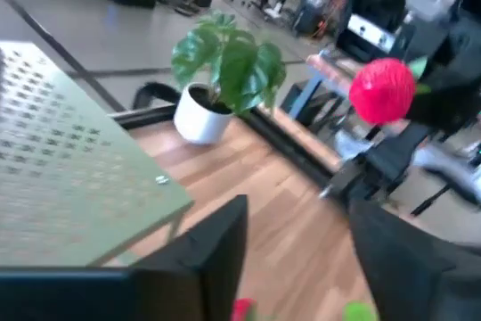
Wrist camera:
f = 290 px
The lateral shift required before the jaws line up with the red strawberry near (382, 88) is 1.6 inches right.
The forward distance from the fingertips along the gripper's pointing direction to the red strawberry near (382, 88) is 1.6 inches.
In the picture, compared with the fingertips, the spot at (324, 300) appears lower.
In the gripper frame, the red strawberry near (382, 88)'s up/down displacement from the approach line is 1.7 inches up.
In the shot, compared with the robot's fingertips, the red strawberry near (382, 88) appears higher.
